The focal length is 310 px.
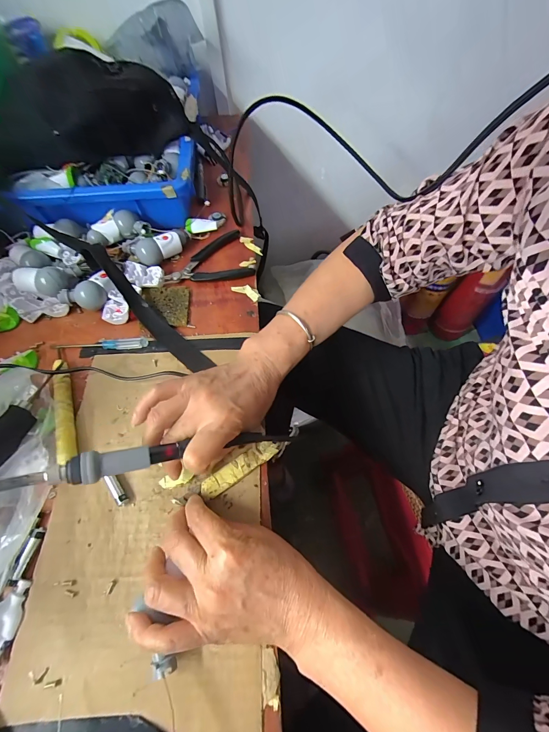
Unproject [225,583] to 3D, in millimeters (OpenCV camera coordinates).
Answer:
(-33, 146, 210)

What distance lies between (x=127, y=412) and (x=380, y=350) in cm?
37.0

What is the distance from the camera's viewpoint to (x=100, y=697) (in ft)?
0.739

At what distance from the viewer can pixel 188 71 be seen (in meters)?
0.528

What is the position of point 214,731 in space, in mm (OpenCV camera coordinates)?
(-41, 253, 216)

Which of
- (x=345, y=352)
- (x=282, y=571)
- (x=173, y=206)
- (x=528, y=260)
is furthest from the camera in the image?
(x=345, y=352)

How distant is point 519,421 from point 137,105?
1.752 ft

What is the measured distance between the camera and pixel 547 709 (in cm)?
19.2

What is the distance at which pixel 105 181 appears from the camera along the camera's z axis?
45.2 cm

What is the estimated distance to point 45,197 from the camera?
392mm

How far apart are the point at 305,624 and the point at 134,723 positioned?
0.460 feet

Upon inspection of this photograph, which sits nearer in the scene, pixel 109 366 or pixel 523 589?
pixel 523 589

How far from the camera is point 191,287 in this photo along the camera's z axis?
41.5cm

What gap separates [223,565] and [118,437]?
0.572ft

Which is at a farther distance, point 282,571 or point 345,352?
point 345,352

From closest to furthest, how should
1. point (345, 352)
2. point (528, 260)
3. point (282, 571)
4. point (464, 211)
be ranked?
point (528, 260) → point (282, 571) → point (464, 211) → point (345, 352)

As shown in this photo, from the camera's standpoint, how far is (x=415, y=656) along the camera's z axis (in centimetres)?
21.0

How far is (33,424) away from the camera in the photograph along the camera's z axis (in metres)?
0.314

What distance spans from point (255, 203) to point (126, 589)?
21.19 inches

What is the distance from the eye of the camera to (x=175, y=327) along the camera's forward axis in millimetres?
384

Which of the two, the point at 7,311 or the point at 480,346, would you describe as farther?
the point at 480,346

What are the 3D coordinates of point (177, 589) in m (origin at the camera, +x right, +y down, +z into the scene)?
(-0.067, 0.154, 0.215)

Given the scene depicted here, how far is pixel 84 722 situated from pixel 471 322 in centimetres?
135.3
